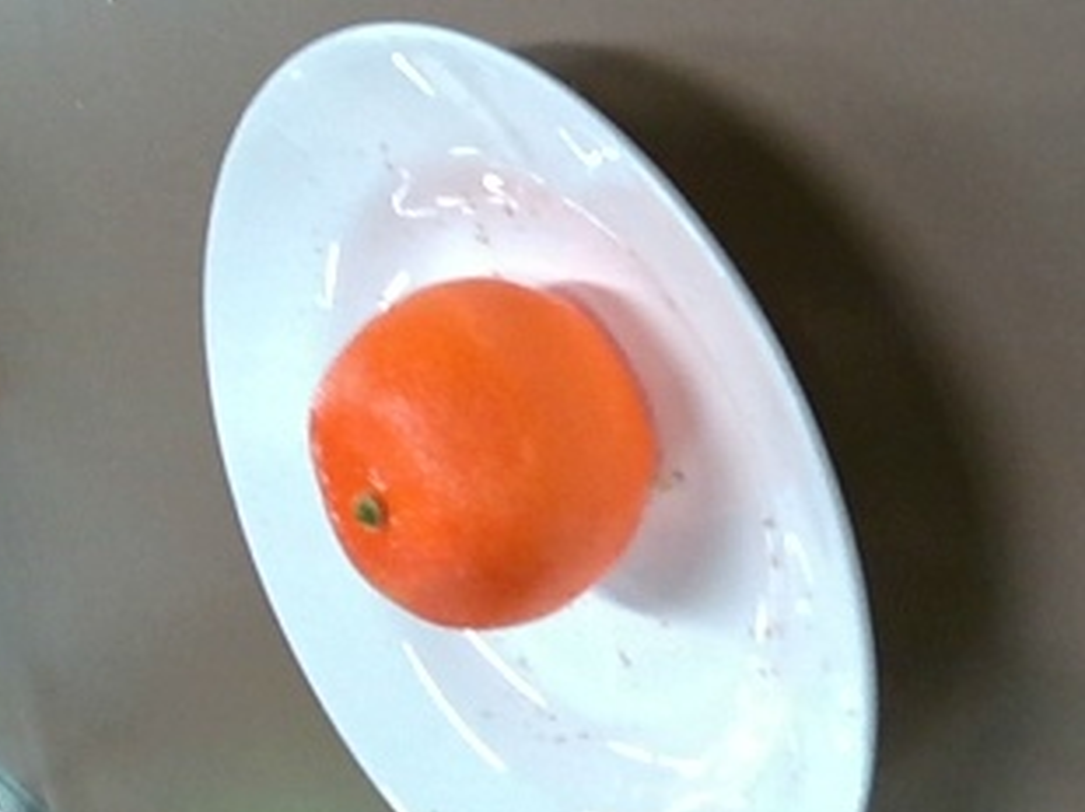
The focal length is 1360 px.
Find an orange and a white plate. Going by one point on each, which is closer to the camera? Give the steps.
Orange: at (481, 414), depth ≈ 25.9 cm
White plate: at (635, 764), depth ≈ 32.2 cm
Comparison: 25.9 < 32.2
Answer: orange
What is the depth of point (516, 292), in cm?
27.8
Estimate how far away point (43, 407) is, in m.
0.587
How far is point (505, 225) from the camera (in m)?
0.305
